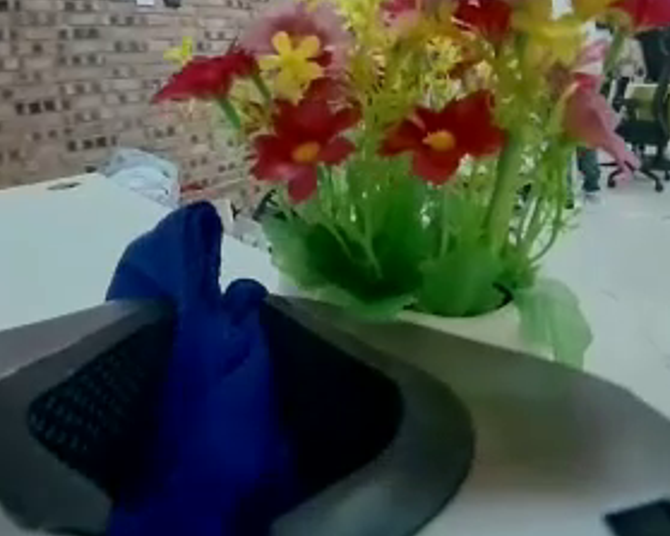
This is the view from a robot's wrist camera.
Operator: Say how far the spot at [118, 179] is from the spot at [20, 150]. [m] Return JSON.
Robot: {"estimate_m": 0.423}
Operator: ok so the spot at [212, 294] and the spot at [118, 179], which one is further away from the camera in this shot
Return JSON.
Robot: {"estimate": "spot at [118, 179]"}
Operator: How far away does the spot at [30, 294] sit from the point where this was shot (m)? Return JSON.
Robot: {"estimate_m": 0.257}
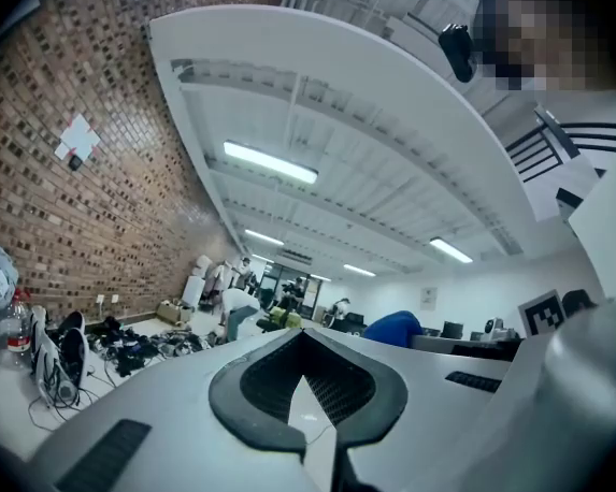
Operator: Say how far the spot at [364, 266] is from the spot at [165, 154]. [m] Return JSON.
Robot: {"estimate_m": 5.205}
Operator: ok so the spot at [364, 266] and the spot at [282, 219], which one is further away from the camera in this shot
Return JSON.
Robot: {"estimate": "spot at [364, 266]"}
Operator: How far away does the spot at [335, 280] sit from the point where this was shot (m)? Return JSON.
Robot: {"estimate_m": 4.883}
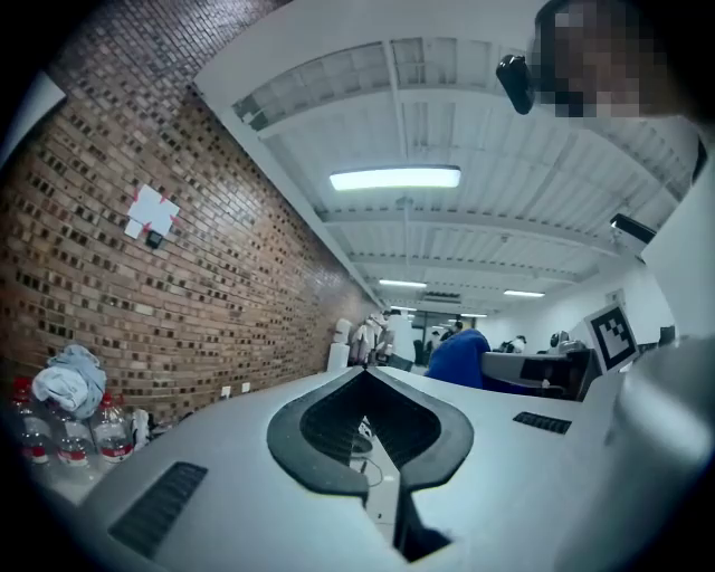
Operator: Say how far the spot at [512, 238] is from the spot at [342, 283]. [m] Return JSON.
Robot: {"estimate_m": 3.290}
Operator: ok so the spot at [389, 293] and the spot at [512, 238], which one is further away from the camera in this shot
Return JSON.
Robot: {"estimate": "spot at [389, 293]"}
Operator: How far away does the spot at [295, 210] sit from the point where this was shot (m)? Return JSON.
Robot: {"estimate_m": 1.939}
